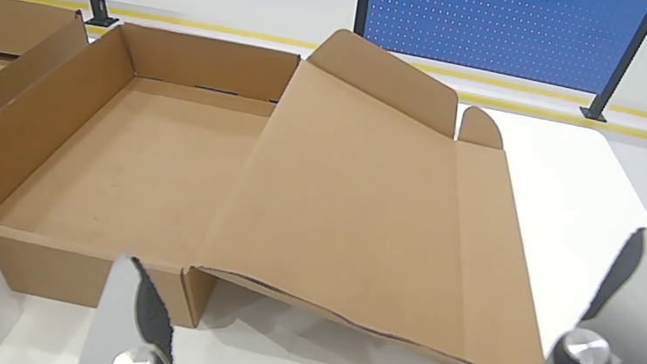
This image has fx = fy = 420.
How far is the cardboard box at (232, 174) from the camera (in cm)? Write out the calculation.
Physical size ≈ 48.2 cm
Edges: (0, 110), (523, 255)
Size in the image = √((523 - 0)² + (255 - 110)²) = 543 px
Distance from the camera = focal length · physical size / size in the image = 420 · 48.2 / 543 = 37.3 cm
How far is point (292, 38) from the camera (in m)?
2.442
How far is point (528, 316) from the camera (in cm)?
35.2
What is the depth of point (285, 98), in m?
0.406
